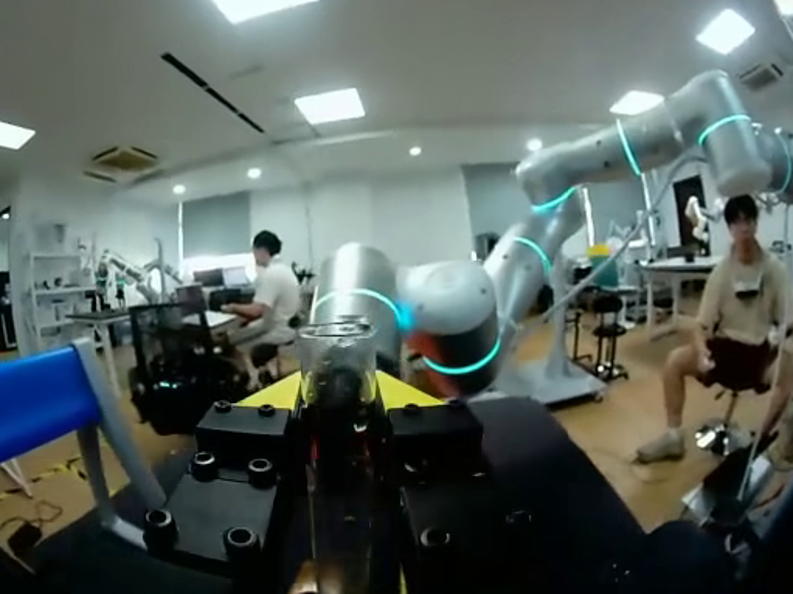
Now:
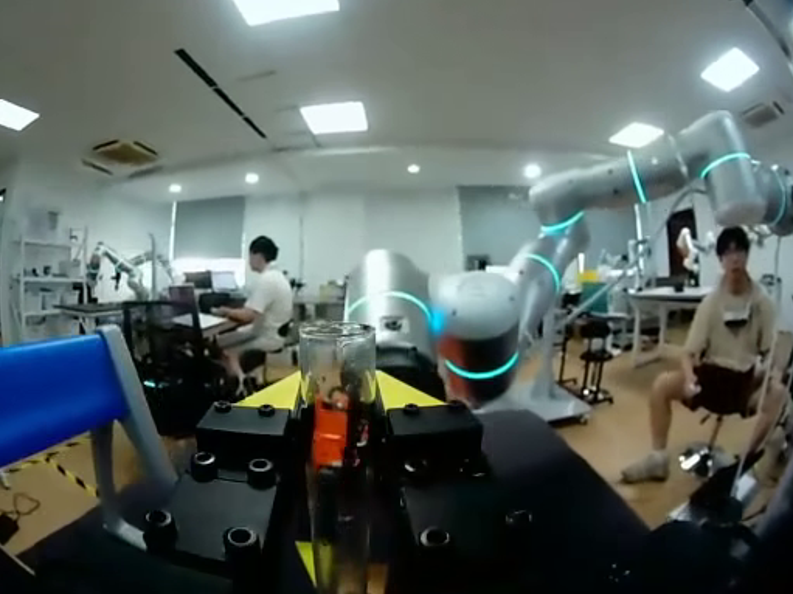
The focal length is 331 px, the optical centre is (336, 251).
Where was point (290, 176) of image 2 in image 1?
[292, 167]
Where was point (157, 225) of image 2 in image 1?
[165, 227]
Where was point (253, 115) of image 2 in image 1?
[248, 111]
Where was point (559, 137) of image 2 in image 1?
[559, 109]
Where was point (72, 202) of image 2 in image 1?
[77, 213]
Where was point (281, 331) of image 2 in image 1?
[291, 323]
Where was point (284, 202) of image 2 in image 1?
[289, 194]
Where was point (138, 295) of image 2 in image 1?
[148, 298]
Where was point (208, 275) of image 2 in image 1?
[219, 272]
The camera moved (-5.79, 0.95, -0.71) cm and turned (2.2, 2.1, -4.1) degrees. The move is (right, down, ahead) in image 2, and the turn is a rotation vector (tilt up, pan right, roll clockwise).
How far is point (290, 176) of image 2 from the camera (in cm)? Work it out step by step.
In image 1: (292, 167)
Lens distortion: small
Without the rotation = (292, 167) rotated by (-2.2, -2.1, 4.1) degrees = (286, 177)
Parallax in x = 286 − 290 = -4 px, too small to triangulate
Estimated depth ≈ 473.9 cm
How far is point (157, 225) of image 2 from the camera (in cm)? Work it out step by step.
In image 1: (165, 227)
Lens distortion: too large to triangulate
Estimated depth ≈ 571.7 cm
